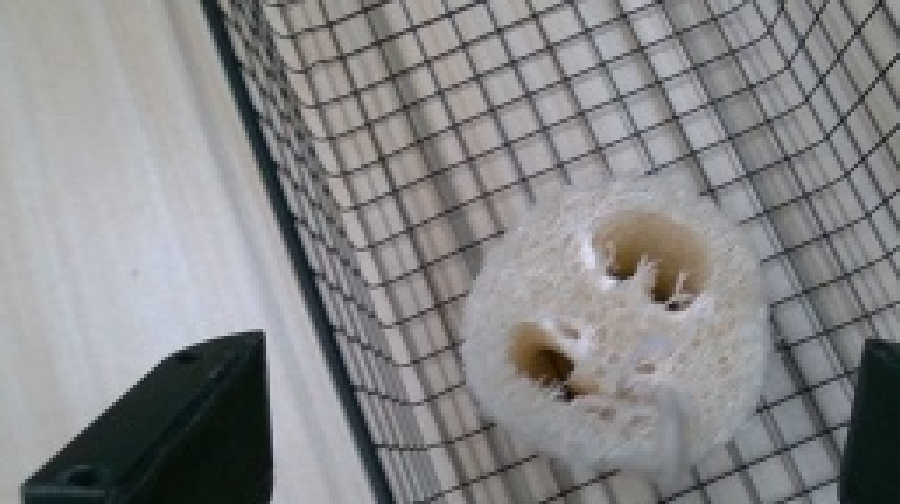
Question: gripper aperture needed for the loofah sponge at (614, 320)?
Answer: 0.057 metres.

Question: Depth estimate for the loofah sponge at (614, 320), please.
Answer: 0.148 metres.

